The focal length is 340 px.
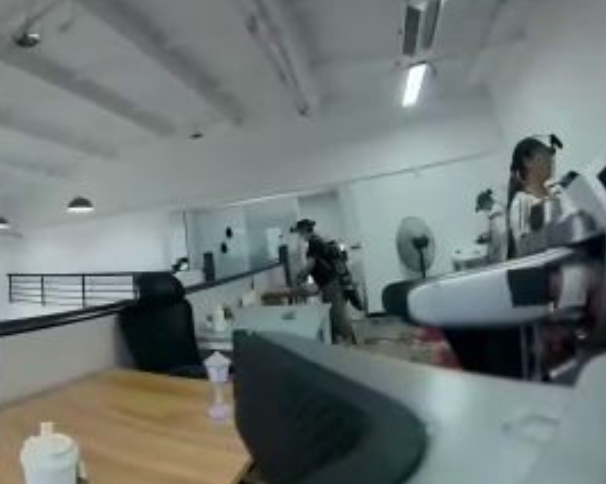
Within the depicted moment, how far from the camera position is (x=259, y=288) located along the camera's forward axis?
4075 mm

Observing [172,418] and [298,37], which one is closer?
[172,418]

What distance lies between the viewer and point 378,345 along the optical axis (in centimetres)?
454.0

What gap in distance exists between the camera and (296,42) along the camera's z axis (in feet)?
12.179

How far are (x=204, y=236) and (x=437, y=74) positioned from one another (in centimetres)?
475.7

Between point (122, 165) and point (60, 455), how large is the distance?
22.272ft

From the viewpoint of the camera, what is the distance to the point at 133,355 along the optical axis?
4.835ft

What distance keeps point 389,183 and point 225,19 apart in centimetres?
387.0

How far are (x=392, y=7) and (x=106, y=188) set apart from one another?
5.804m

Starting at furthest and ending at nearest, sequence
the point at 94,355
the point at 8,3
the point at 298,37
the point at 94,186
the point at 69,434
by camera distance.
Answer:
the point at 94,186 → the point at 298,37 → the point at 8,3 → the point at 94,355 → the point at 69,434

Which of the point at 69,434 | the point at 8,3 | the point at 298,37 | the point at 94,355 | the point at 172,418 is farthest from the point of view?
the point at 298,37

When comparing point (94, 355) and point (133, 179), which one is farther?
point (133, 179)

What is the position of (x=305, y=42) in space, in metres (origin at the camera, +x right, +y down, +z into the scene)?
(0.197, -2.363, 3.966)

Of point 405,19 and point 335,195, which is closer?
point 405,19

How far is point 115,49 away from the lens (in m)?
3.192

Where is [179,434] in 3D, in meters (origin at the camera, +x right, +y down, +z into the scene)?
(-0.280, 0.533, 0.868)

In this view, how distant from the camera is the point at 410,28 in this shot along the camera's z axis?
2.944 m

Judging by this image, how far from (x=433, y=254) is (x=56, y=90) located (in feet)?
20.502

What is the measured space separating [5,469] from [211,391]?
0.732 meters

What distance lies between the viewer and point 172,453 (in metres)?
0.772

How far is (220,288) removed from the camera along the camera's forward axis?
2.827 m

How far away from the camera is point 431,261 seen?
5.983m

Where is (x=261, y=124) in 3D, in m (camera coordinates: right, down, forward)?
(-0.643, -2.121, 6.205)
